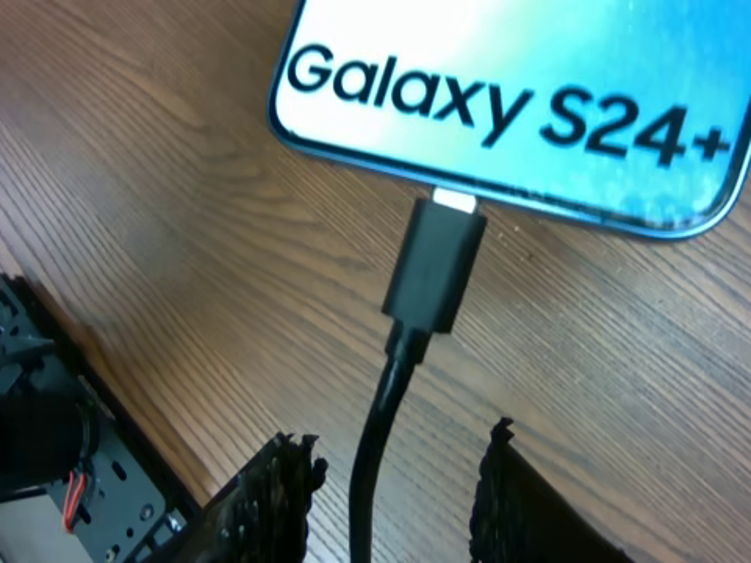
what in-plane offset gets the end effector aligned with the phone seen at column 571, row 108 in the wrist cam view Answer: 26mm right and 63mm up.
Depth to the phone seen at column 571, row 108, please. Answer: That's 76mm.
